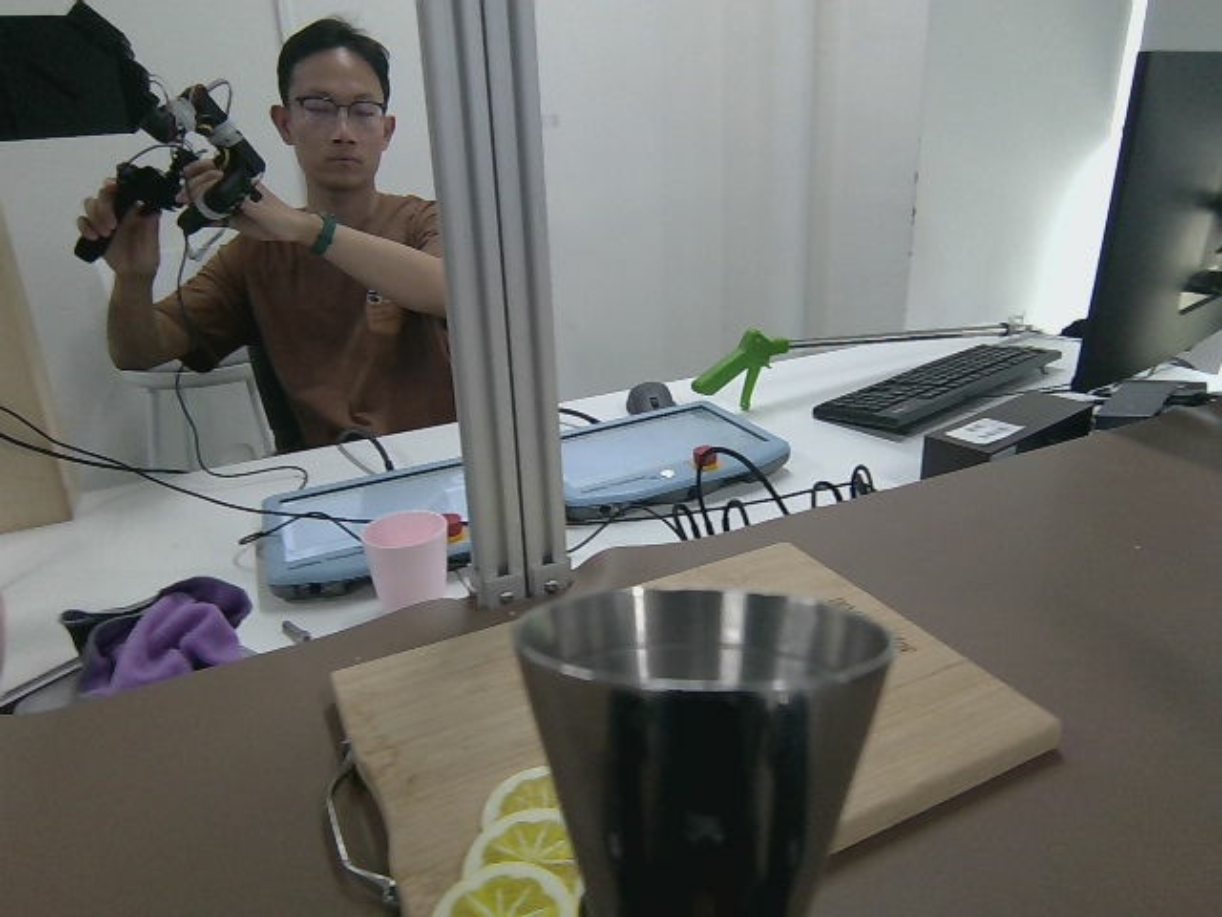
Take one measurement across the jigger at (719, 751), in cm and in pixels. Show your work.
Actual size ≈ 5.2 cm
Edge pixels: (547, 751), (858, 751)
Size in the image = 858 − 547 = 311 px
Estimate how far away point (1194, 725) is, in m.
0.474
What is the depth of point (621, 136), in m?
2.588
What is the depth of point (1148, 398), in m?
1.091
